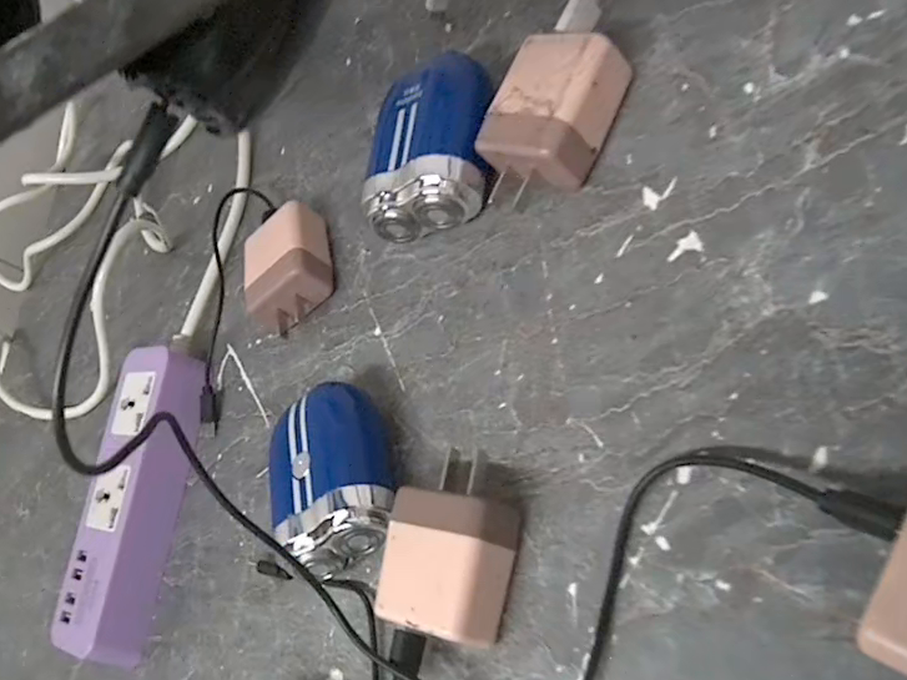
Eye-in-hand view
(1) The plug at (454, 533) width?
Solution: about 0.045 m
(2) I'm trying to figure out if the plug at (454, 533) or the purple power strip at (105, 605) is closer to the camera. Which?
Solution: the plug
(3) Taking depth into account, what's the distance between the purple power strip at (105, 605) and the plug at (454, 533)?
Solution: about 0.219 m
